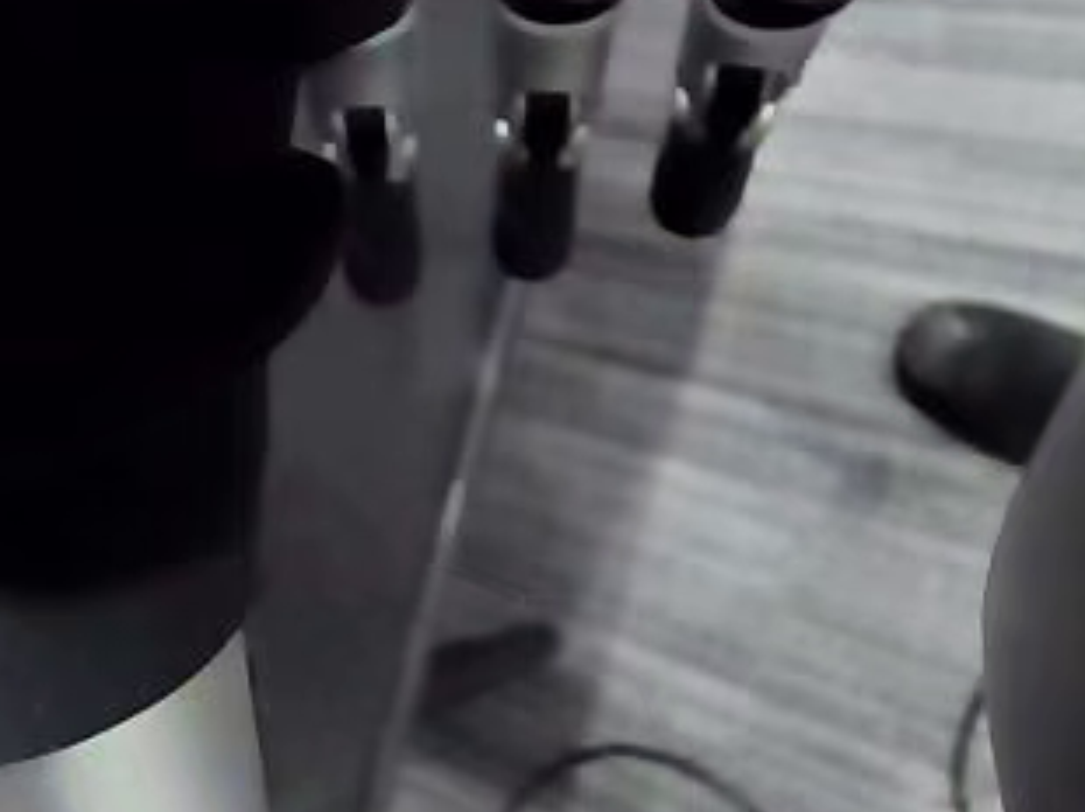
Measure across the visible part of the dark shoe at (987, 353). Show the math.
True span ≈ 7.0 cm
Opposite edges: (949, 431), (1010, 309)
Span in the image = √((1010 − 949)² + (431 − 309)²) = 136 px
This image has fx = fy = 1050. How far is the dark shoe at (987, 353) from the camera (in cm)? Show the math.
Depth = focal length × true span ÷ span in the image = 1050 × 7.0 ÷ 136 = 54.0 cm
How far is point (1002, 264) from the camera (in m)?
0.546
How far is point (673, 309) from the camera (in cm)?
62.3
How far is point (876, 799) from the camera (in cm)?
56.2
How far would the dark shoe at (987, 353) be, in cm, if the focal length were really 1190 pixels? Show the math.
Depth = focal length × true span ÷ span in the image = 1190 × 7.0 ÷ 136 = 61.2 cm
